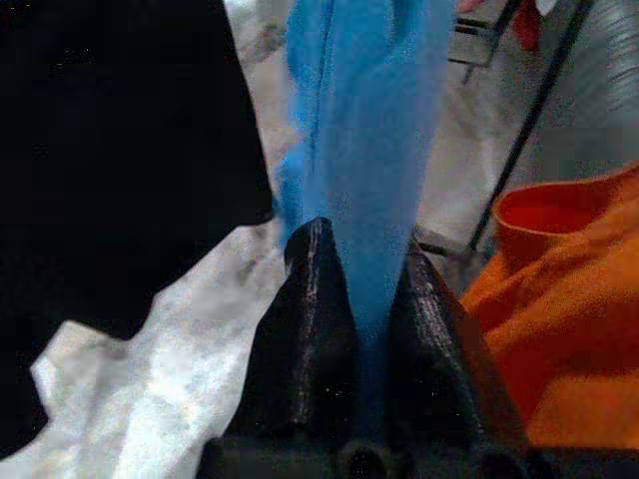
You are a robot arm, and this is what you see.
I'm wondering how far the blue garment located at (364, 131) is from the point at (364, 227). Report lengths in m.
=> Around 0.014 metres.
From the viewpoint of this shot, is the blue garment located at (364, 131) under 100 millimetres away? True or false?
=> True
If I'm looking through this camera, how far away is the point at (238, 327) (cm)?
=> 80.3 centimetres from the camera.
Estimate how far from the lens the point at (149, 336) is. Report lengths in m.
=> Close to 0.799 metres.
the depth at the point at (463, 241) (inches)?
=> I'd estimate 34.3 inches.
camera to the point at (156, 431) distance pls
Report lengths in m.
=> The camera is 0.724 metres from the point at (156, 431).
